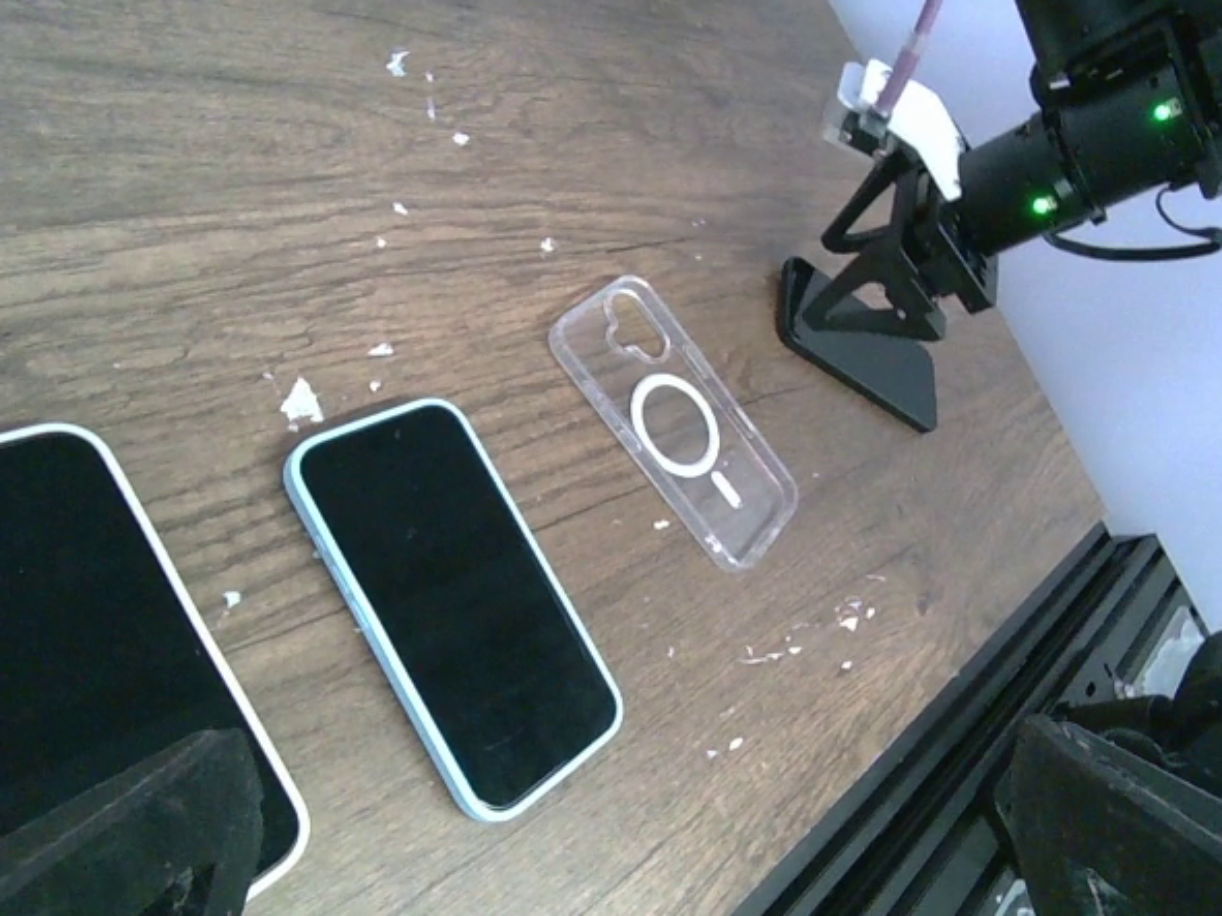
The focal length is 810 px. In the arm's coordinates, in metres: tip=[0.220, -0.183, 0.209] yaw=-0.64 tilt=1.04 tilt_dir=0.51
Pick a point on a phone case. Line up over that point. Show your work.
Phone case: pixel (668, 410)
Where the gripper would land: (256, 846)
Offset right in the image ~ 0.161 m
Offset up in the image ~ 0.207 m
Image right, in the arm's axes = (cos(yaw), sin(yaw)) = (cos(-0.64), sin(-0.64)) = (0.802, -0.597)
Image up, in the arm's axes = (-sin(yaw), cos(yaw)) = (0.597, 0.802)
Move = offset right * image right + offset up * image up = 0.161 * (0.802, -0.597) + 0.207 * (0.597, 0.802) = (0.253, 0.070) m
Goal = tip + move = (0.220, -0.183) + (0.253, 0.070) = (0.473, -0.113) m
Length of the move = sqrt(0.253**2 + 0.070**2) = 0.263 m
Lined up before moving (within 0.02 m)? 0.263 >= 0.02, so no
